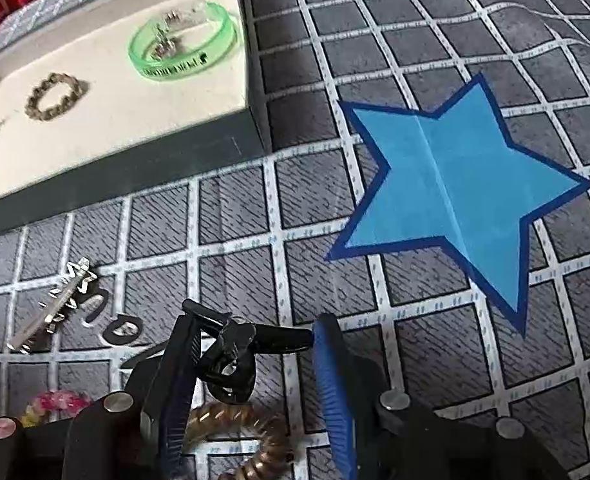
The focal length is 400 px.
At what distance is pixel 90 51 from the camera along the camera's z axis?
27.3 cm

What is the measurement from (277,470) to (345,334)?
0.059 m

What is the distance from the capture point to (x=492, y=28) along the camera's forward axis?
0.206m

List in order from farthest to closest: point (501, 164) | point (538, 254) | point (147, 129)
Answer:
point (147, 129) → point (501, 164) → point (538, 254)

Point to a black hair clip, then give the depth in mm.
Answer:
(239, 349), 113 mm

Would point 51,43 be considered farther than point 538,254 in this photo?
Yes

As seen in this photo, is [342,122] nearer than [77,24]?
Yes

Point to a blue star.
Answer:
(451, 182)

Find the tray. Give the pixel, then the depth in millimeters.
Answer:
(84, 188), 185 millimeters

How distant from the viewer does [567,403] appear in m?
0.119

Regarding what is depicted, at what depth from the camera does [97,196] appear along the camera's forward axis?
19.4 cm

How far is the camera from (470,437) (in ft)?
0.215

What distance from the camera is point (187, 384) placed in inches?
3.38

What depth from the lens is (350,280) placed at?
0.158 m

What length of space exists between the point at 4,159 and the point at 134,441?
0.274 metres

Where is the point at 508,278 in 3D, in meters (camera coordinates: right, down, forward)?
(0.089, 0.016, 0.147)

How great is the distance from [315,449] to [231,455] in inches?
1.28

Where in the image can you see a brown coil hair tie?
[226, 459]

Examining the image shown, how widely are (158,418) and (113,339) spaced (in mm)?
113

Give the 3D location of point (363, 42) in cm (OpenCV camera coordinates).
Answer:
(4.4, -11.9, 21.8)

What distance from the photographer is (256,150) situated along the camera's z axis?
0.186 metres
